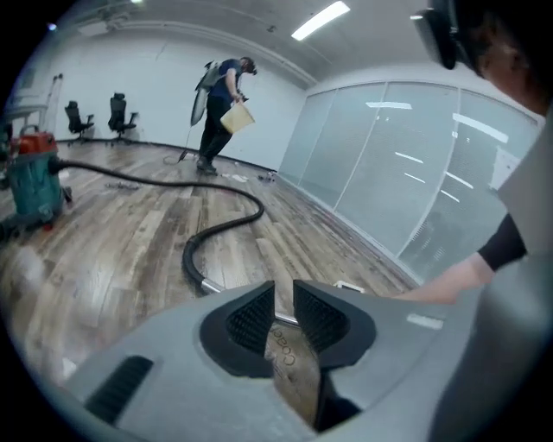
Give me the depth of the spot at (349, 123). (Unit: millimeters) Roughly 1676 millimeters.
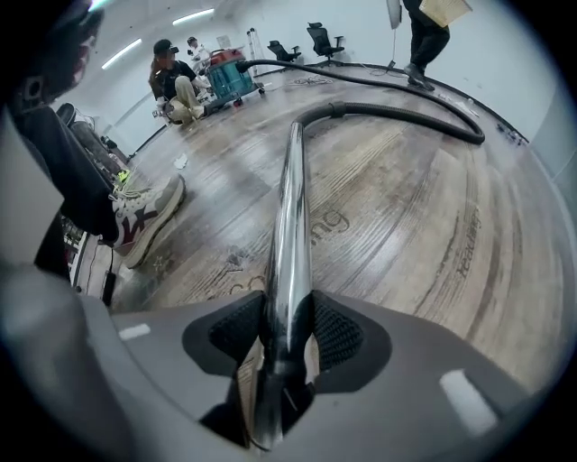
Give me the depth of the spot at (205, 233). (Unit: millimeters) Roughly 247 millimeters.
